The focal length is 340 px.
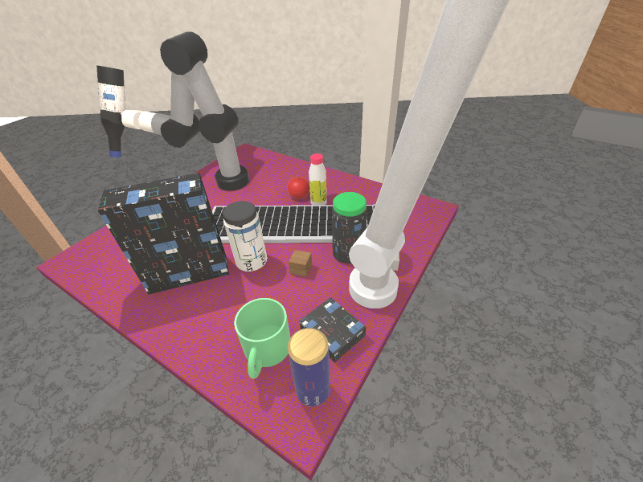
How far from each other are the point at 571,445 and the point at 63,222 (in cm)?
302.1

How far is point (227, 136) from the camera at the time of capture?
859 millimetres

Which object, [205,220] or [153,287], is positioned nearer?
[205,220]

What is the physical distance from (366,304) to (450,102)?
14.90 inches

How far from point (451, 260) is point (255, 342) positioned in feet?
5.38

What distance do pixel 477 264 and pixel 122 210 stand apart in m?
1.80

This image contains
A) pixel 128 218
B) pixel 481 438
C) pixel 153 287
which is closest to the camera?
pixel 128 218

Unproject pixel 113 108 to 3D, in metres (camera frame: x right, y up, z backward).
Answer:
(-0.554, 0.352, -0.895)

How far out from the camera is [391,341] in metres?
1.55

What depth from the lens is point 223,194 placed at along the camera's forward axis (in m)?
0.93

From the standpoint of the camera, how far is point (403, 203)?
471 mm

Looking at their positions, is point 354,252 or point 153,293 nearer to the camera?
point 354,252

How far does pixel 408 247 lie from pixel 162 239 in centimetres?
50.2

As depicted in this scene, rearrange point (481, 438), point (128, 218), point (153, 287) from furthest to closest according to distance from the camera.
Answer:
point (481, 438) > point (153, 287) > point (128, 218)

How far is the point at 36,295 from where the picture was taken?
71.98 inches

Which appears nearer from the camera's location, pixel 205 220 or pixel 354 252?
pixel 354 252

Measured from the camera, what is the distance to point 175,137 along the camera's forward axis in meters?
0.87

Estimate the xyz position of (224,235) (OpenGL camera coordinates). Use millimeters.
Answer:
(-224, 12, -775)

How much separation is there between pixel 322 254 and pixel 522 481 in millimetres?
1114

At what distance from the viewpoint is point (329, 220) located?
2.632 feet

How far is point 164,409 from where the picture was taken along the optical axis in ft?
4.45

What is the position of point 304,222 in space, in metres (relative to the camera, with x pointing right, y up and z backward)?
(-0.041, 0.043, -0.799)

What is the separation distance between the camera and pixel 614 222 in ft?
6.90
